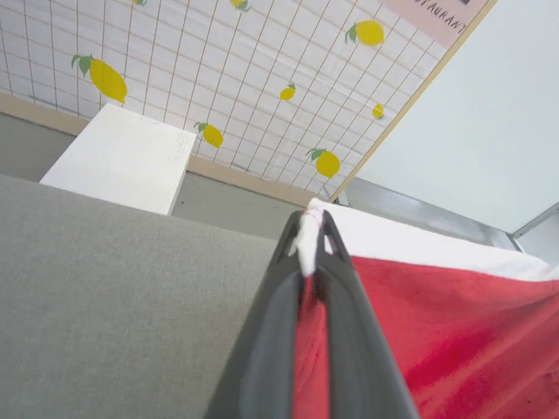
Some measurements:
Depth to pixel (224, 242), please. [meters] 0.347m
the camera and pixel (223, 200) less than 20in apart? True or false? false
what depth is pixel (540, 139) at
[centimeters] 99.6cm
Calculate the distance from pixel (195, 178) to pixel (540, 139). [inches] 50.2in
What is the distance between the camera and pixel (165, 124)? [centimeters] 75.3cm
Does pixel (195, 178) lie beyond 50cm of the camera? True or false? true
